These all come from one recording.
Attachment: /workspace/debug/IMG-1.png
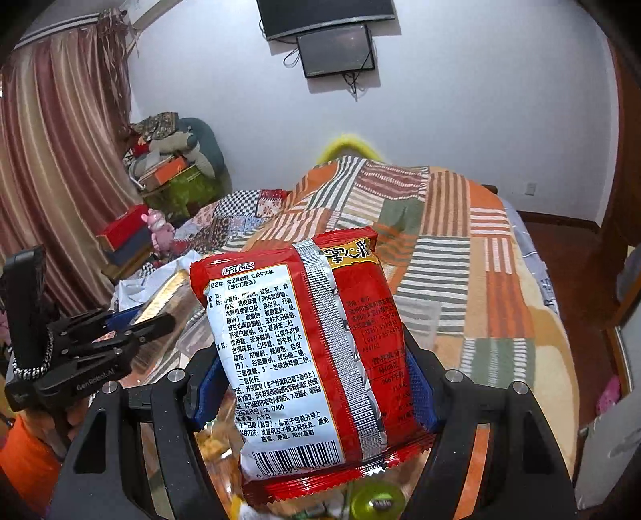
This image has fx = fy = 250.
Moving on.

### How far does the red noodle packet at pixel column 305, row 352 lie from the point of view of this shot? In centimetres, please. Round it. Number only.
8

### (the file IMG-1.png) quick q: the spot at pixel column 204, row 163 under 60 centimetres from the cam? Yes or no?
No

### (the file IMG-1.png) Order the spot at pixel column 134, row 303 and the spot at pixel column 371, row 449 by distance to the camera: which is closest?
spot at pixel column 371, row 449

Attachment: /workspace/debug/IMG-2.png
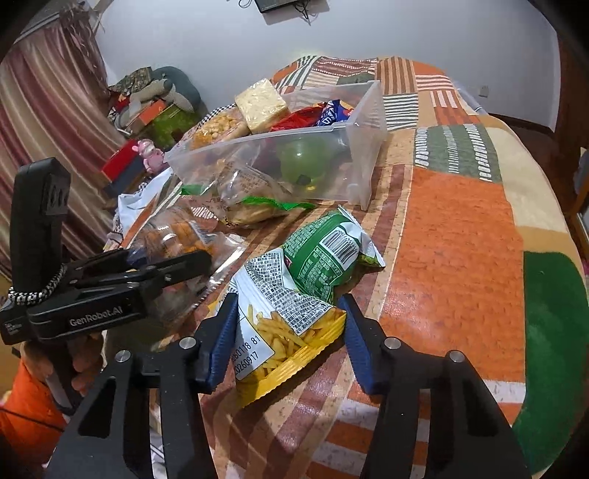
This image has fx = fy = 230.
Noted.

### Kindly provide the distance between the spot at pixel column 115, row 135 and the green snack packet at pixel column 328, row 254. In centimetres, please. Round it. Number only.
199

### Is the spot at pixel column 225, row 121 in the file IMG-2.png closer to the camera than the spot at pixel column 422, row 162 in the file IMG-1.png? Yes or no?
Yes

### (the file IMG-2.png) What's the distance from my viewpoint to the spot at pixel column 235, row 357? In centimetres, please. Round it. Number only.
10

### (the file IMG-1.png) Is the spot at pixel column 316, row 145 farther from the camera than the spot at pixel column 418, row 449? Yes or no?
Yes

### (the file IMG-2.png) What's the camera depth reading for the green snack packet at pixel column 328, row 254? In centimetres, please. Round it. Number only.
12

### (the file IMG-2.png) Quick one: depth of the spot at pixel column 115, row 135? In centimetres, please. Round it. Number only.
126

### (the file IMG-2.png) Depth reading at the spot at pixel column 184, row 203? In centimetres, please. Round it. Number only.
31

